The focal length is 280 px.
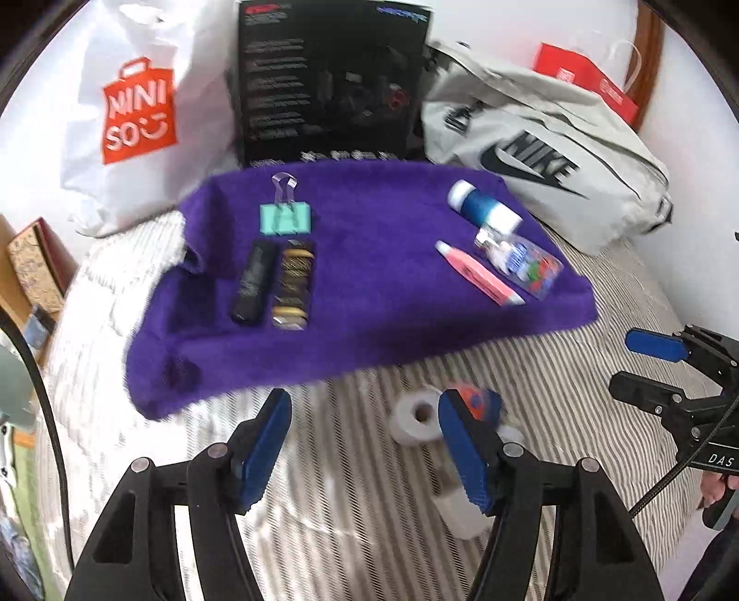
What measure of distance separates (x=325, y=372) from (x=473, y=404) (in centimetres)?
8.9

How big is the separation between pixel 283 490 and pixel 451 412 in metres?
0.103

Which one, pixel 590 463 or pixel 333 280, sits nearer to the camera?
pixel 590 463

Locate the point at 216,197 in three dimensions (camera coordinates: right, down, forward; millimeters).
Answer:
(-142, -118, 227)

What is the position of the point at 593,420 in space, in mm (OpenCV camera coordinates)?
(186, 81, 166)

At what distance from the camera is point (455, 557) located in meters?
0.114

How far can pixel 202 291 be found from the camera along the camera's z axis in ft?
0.582

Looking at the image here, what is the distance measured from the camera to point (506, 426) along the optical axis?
14.4cm

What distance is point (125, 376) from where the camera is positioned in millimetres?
112

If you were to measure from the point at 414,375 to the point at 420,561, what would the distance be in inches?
4.64

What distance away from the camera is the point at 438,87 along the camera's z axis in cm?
25.2

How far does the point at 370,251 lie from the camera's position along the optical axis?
0.232 metres

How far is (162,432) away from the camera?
0.137 meters

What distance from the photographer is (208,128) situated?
0.686 feet

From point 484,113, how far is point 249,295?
341mm

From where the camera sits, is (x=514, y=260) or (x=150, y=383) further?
(x=514, y=260)

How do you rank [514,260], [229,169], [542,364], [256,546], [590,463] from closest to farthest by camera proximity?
[590,463]
[256,546]
[542,364]
[514,260]
[229,169]
